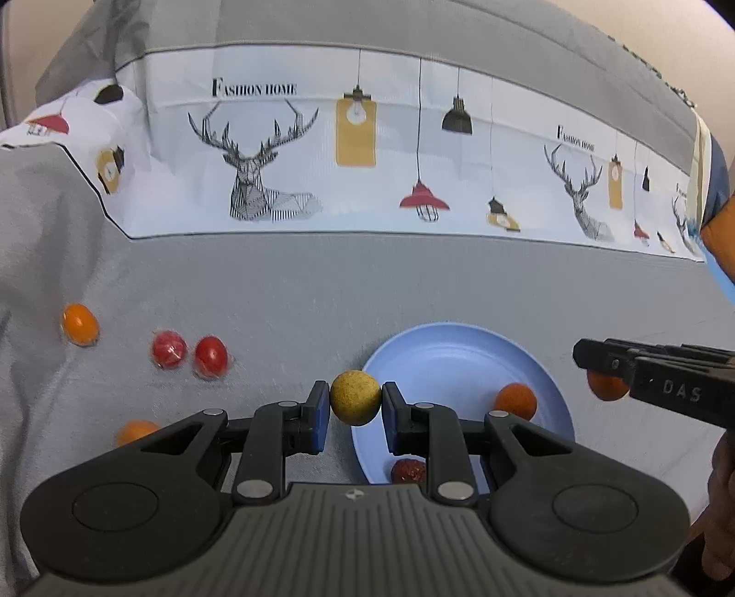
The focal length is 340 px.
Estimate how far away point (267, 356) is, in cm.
28.8
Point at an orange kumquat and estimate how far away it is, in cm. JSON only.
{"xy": [80, 323], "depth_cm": 24.0}
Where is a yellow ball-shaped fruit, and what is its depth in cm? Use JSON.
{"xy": [354, 397], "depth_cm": 14.1}
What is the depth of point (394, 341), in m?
0.29
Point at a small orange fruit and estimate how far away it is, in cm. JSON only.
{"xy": [515, 401], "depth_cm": 25.6}
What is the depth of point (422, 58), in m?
0.43
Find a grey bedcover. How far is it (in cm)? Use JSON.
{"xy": [321, 285], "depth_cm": 35.7}
